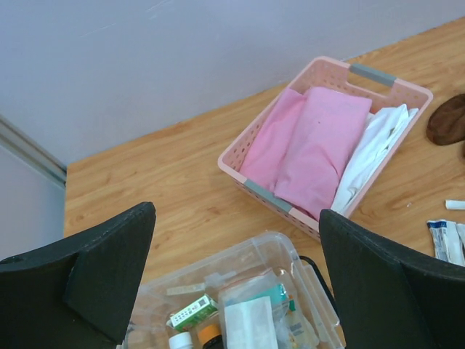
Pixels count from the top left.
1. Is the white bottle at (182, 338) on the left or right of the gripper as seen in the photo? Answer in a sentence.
Relative to the end effector, the white bottle at (182, 338) falls on the left.
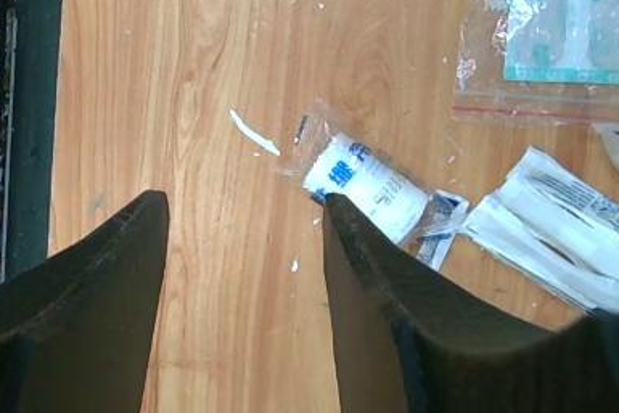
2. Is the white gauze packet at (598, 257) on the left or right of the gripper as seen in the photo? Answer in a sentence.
Relative to the end effector, the white gauze packet at (598, 257) falls on the right.
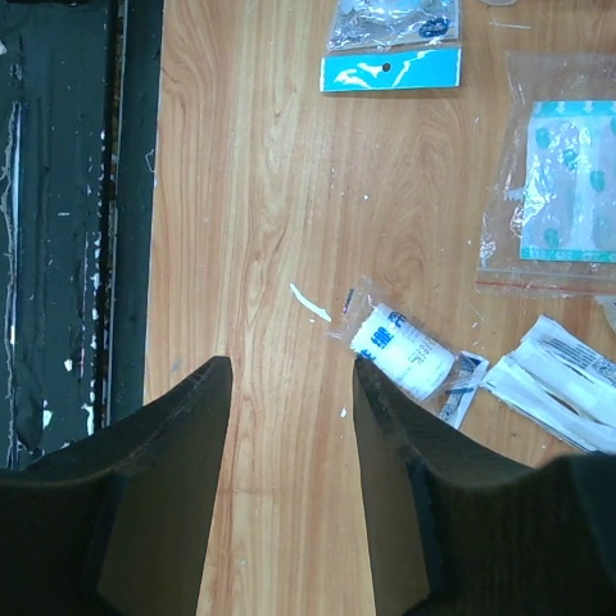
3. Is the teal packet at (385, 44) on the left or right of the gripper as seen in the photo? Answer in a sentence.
Relative to the end effector, the teal packet at (385, 44) falls on the right.
